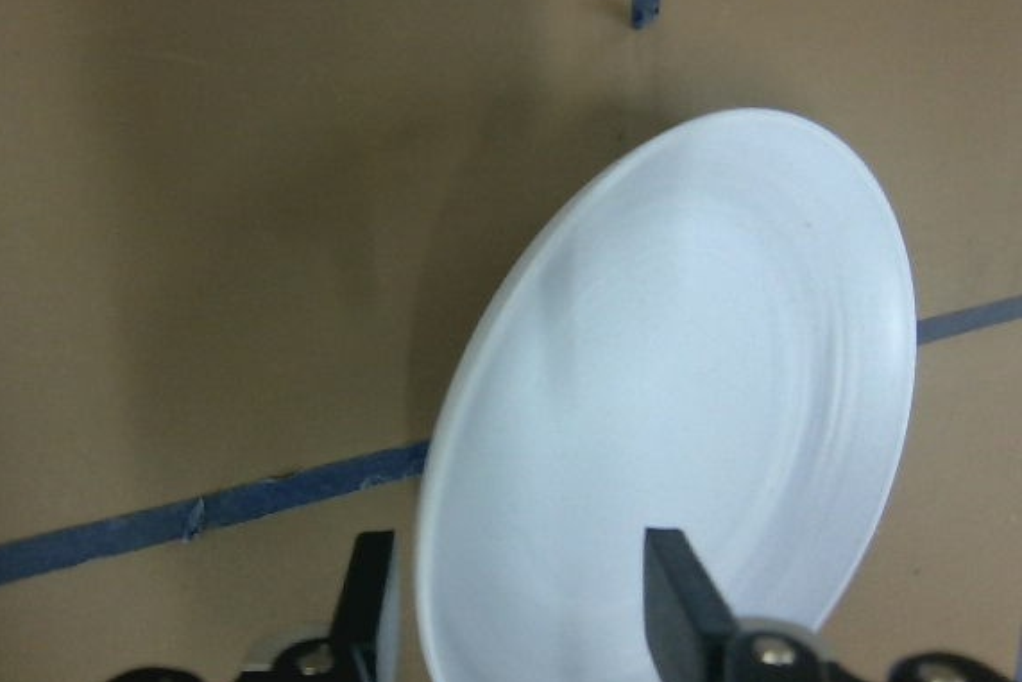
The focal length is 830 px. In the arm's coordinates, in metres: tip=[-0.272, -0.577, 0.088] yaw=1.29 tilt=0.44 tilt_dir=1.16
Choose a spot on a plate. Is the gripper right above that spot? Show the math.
Plate: pixel (689, 358)
Where the gripper would land: (372, 437)
Error right in the image ≈ 0.112 m
Error up in the image ≈ 0.009 m
Image right, in the arm's axes = (cos(yaw), sin(yaw)) = (cos(1.29), sin(1.29)) = (0.277, 0.961)
Image up, in the arm's axes = (-sin(yaw), cos(yaw)) = (-0.961, 0.277)
Move = error right · image right + error up · image up = 0.112 · (0.277, 0.961) + 0.009 · (-0.961, 0.277) = (0.022, 0.110) m
New position = tip + move = (-0.272, -0.577) + (0.022, 0.110) = (-0.250, -0.467) m
Distance to move = √(0.022² + 0.110²) = 0.112 m
Lined up (within 0.02 m)? 0.112 ≥ 0.02, so no
